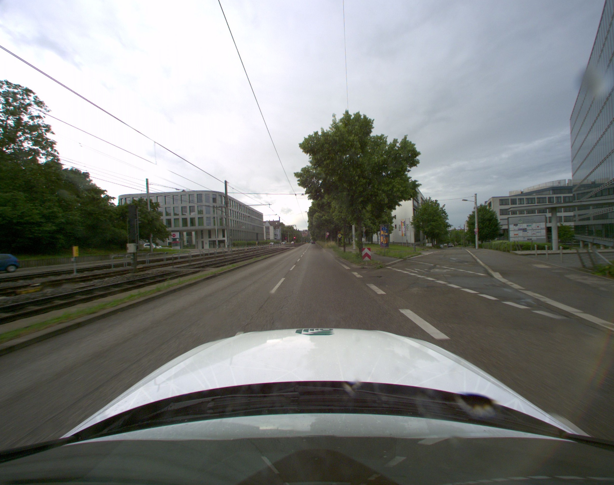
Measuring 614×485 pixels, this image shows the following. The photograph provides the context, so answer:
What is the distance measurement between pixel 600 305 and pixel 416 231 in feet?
212

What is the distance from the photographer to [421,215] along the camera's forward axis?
61.9 m

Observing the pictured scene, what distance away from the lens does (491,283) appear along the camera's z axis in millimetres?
8156

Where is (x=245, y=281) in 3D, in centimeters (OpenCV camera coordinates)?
(-255, 156, 896)

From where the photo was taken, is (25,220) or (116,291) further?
(25,220)

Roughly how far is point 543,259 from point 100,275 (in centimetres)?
2625

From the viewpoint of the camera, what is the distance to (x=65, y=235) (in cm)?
2468

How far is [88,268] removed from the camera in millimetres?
16981

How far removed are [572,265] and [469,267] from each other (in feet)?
13.1

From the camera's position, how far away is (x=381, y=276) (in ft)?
31.6

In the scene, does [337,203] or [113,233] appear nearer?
[337,203]

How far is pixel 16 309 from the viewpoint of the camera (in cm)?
658

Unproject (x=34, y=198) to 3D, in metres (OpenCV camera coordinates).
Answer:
(-31.59, -4.76, 26.22)

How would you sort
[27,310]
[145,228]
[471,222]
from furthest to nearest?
1. [471,222]
2. [145,228]
3. [27,310]

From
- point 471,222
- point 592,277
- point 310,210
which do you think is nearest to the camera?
point 592,277

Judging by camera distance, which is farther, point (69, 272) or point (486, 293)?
point (69, 272)

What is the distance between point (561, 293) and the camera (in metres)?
6.33

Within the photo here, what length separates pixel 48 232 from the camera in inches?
888

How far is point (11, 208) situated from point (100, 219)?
7.70 meters

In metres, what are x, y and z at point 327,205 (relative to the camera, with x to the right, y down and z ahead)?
(1.92, -4.07, 26.78)

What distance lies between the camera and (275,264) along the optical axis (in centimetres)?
1541

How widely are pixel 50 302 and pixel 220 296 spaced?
5794mm

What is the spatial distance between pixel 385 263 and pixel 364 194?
4637 millimetres
